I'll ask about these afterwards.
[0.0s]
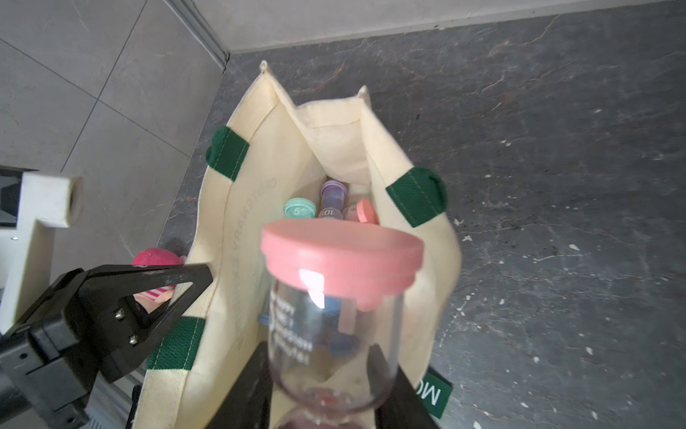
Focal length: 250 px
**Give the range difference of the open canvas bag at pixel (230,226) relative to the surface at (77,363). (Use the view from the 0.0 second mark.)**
10.6 cm

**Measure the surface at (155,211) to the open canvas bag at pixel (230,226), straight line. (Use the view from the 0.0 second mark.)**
47.5 cm

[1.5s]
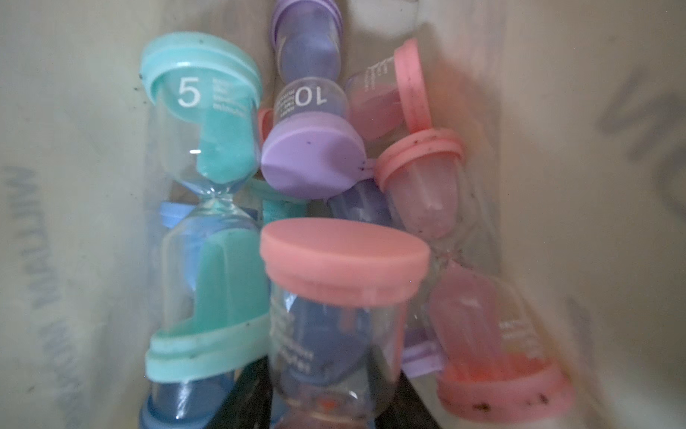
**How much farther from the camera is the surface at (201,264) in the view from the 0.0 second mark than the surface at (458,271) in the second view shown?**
10.0 cm

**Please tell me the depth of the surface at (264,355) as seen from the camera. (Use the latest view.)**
8.7 cm

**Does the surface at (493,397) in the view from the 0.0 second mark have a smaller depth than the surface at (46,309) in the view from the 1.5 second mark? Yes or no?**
No

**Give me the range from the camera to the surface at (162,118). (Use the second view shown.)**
8.9 cm

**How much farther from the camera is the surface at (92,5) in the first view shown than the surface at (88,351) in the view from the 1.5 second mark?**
34.6 cm

